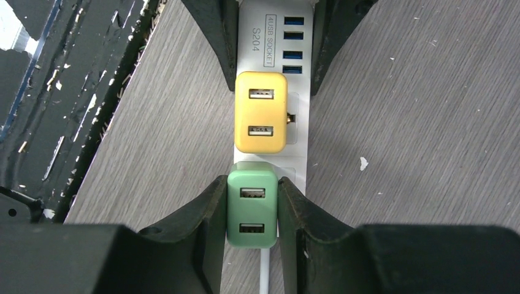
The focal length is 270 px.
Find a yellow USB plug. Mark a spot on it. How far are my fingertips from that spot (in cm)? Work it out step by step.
Where the fingertips would meet: at (251, 182), depth ≈ 14.9 cm
Yellow USB plug: at (260, 87), depth ≈ 12.7 cm
Forward = object depth − fingertip depth = 12.7 − 14.9 = -2.2 cm
Right of the fingertips ≈ 0.5 cm
Down from the fingertips ≈ -4.8 cm
Total distance = √(forward² + right² + down²) = √((-2.2)² + 0.5² + (-4.8)²) = 5.3 cm
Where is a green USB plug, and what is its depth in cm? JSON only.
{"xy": [251, 177], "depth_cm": 12.9}
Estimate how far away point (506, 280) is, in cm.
3.1
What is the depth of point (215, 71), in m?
0.202
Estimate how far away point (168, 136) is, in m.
0.206
